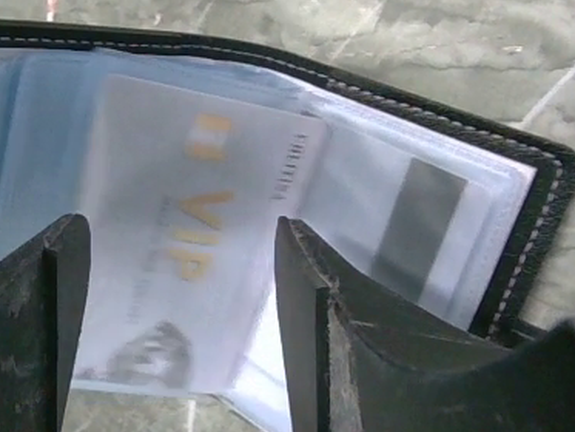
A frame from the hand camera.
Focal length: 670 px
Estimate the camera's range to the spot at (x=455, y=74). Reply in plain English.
It's about 6.0 in away.

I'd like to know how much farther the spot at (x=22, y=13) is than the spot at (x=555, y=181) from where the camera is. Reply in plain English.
About 2.1 in further away.

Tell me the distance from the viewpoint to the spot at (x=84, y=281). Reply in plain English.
Around 5.6 in.

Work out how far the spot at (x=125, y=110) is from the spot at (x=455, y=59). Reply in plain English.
Looks like 2.9 in.

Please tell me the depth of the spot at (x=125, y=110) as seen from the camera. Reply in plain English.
I'd estimate 5.6 in.

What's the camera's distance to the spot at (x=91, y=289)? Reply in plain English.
6.3 in or so.

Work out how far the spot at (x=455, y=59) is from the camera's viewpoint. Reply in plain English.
It's roughly 5.9 in from the lens.

